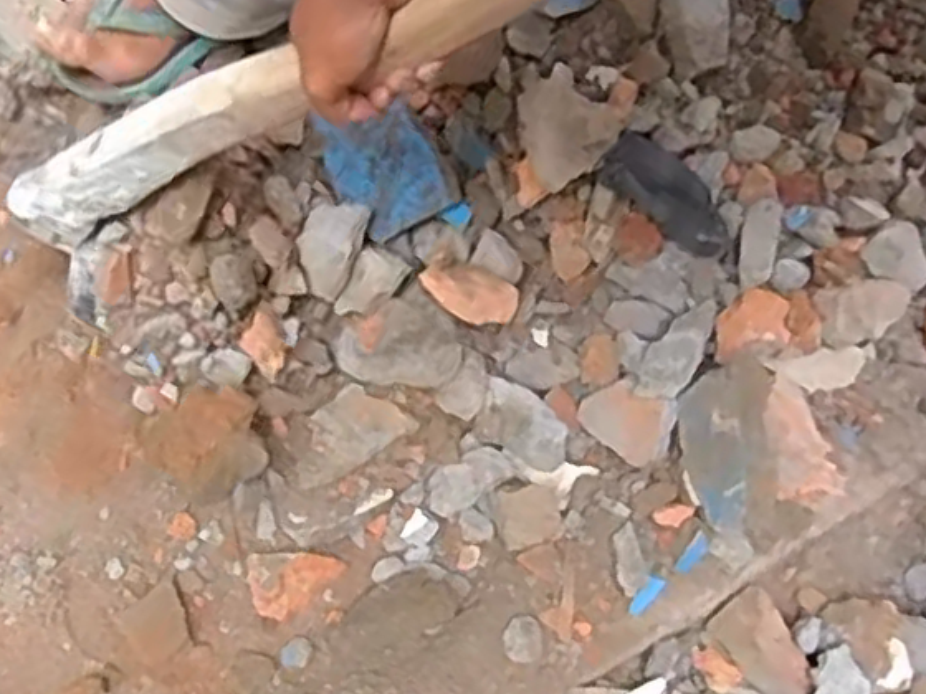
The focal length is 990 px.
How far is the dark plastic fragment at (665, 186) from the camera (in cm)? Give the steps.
Opposite edges: (613, 145), (728, 250)
Real size ≈ 12.6 cm
Apparent size = √((728 - 613)² + (250 - 145)²) = 156 px
Distance = focal length × real size / apparent size = 990 × 12.6 / 156 = 80.0 cm
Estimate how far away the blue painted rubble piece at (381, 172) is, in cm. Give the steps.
Opposite edges: (316, 118), (379, 243)
Real size ≈ 11.7 cm
Apparent size = √((379 - 316)² + (243 - 118)²) = 140 px
Distance = focal length × real size / apparent size = 990 × 11.7 / 140 = 82.7 cm
